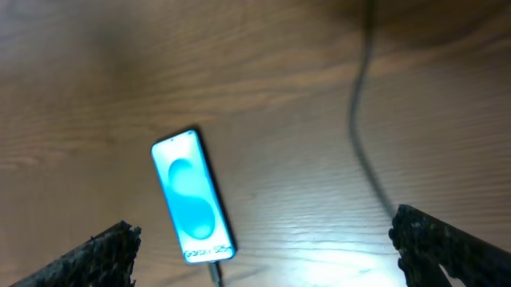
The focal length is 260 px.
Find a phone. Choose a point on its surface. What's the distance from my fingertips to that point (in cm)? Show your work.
Where the fingertips would meet: at (252, 237), depth: about 9.5 cm
Phone: at (201, 226), depth: about 30.9 cm
Forward = object depth - fingertip depth = 30.9 - 9.5 = 21.4 cm
Right of the fingertips: about -6.1 cm
Down from the fingertips: about 6.6 cm
Total distance = sqrt(forward^2 + right^2 + down^2) = sqrt(21.4^2 + (-6.1)^2 + 6.6^2) = 23.2 cm
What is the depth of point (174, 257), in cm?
33.8
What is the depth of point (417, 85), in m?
0.225
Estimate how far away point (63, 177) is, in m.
0.405
